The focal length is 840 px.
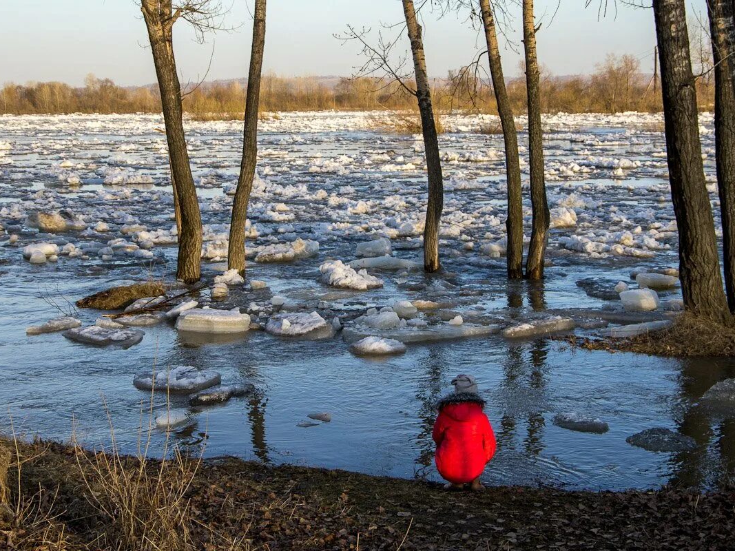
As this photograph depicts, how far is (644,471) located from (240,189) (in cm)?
766

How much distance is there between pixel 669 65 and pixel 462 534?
5427 millimetres

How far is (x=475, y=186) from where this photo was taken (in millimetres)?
24882

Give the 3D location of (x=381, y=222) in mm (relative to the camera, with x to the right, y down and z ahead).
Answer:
(294, -1125, 17876)

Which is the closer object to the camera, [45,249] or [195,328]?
[195,328]

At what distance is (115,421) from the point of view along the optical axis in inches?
254

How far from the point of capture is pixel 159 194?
23.4 metres

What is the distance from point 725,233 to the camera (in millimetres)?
8828

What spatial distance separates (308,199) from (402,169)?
9.20 m

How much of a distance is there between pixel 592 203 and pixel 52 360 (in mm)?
15225

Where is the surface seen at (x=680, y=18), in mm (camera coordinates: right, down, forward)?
(2895, -2370, 7740)

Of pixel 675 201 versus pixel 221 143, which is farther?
pixel 221 143

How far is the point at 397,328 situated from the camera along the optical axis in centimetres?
926

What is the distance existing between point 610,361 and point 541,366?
2.38 ft

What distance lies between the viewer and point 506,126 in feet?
37.3

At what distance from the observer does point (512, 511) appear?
4.61 m

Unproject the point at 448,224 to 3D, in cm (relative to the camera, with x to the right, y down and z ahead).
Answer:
(169, -106, 1746)

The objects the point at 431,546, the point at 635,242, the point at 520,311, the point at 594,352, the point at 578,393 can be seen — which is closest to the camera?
the point at 431,546

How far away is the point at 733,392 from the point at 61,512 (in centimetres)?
517

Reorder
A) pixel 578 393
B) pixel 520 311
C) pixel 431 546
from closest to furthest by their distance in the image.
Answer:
1. pixel 431 546
2. pixel 578 393
3. pixel 520 311

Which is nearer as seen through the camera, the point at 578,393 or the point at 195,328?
the point at 578,393

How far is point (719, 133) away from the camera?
8531mm

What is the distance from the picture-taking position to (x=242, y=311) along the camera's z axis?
33.7ft
